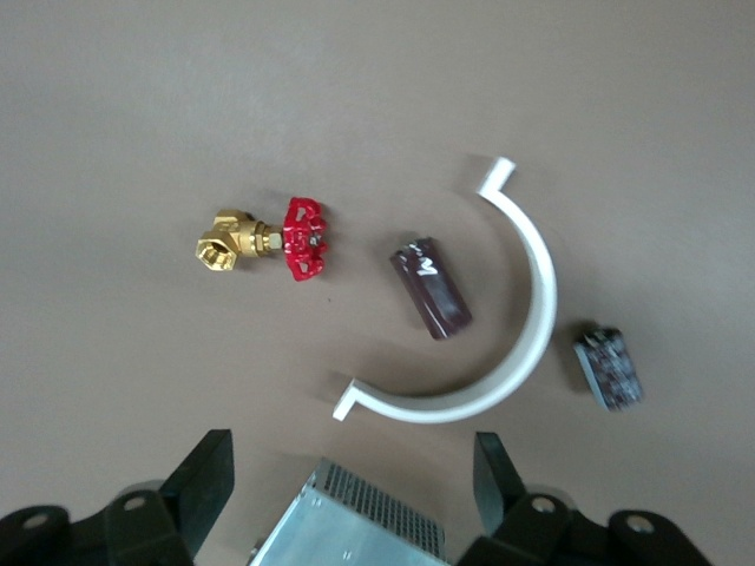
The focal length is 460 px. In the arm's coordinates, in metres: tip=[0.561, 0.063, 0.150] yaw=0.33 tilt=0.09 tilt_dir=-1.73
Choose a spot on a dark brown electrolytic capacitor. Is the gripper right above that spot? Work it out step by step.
Dark brown electrolytic capacitor: at (418, 262)
Spot straight below the gripper: (375, 340)
Offset right in the image ≈ 0.028 m
Offset up in the image ≈ 0.057 m
Image right, in the arm's axes = (cos(yaw), sin(yaw)) = (cos(0.33), sin(0.33)) = (0.946, 0.324)
Image up, in the arm's axes = (-sin(yaw), cos(yaw)) = (-0.324, 0.946)
Move = offset right × image right + offset up × image up = 0.028 × (0.946, 0.324) + 0.057 × (-0.324, 0.946) = (0.008, 0.063) m
Goal = tip + move = (0.561, 0.063) + (0.008, 0.063) = (0.569, 0.126) m
Length of the move = √(0.008² + 0.063²) = 0.064 m
Lined up (within 0.02 m)? 0.064 ≥ 0.02, so no
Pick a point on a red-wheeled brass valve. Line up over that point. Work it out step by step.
Red-wheeled brass valve: at (237, 235)
Spot straight below the gripper: (375, 340)
Offset right in the image ≈ -0.081 m
Offset up in the image ≈ 0.075 m
Image right, in the arm's axes = (cos(yaw), sin(yaw)) = (cos(0.33), sin(0.33)) = (0.946, 0.324)
Image up, in the arm's axes = (-sin(yaw), cos(yaw)) = (-0.324, 0.946)
Move = offset right × image right + offset up × image up = -0.081 × (0.946, 0.324) + 0.075 × (-0.324, 0.946) = (-0.101, 0.045) m
Goal = tip + move = (0.561, 0.063) + (-0.101, 0.045) = (0.460, 0.108) m
Length of the move = √((-0.101)² + 0.045²) = 0.111 m
Lined up to begin with (within 0.02 m)? 0.111 ≥ 0.02, so no
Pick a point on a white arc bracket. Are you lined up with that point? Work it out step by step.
White arc bracket: at (457, 406)
Spot straight below the gripper: (375, 340)
Offset right in the image ≈ 0.054 m
Offset up in the image ≈ -0.040 m
Image right, in the arm's axes = (cos(yaw), sin(yaw)) = (cos(0.33), sin(0.33)) = (0.946, 0.324)
Image up, in the arm's axes = (-sin(yaw), cos(yaw)) = (-0.324, 0.946)
Move = offset right × image right + offset up × image up = 0.054 × (0.946, 0.324) + (-0.040) × (-0.324, 0.946) = (0.064, -0.020) m
Goal = tip + move = (0.561, 0.063) + (0.064, -0.020) = (0.625, 0.043) m
Length of the move = √(0.064² + (-0.020)²) = 0.067 m
Lined up (within 0.02 m)? 0.067 ≥ 0.02, so no
